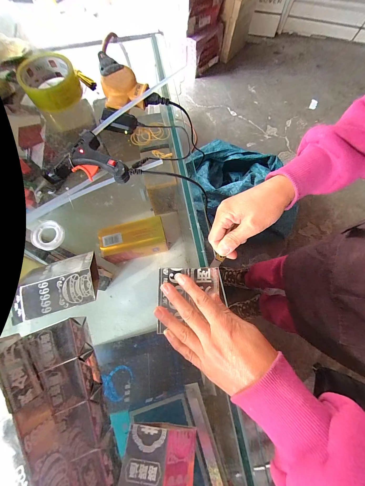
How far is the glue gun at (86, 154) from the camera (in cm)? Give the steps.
Opposite edges: (43, 175), (129, 175)
Physical size ≈ 13.0 cm
Size in pixels = 129 - 43 = 86 px
Focal length ≈ 210 px
Distance = focal length * physical size / size in pixels = 210 * 13.0 / 86 = 31.7 cm
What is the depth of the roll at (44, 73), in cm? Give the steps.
Opposite edges: (35, 54), (64, 110)
Physical size ≈ 10.9 cm
Size in pixels = sqrt((64 - 35)^2 + (110 - 54)^2) = 63 px
Distance = focal length * physical size / size in pixels = 210 * 10.9 / 63 = 36.3 cm
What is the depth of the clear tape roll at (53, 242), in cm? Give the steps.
Opposite edges: (30, 236), (64, 235)
Physical size ≈ 5.0 cm
Size in pixels = sqrt((64 - 30)^2 + (236 - 235)^2) = 34 px
Distance = focal length * physical size / size in pixels = 210 * 5.0 / 34 = 30.9 cm
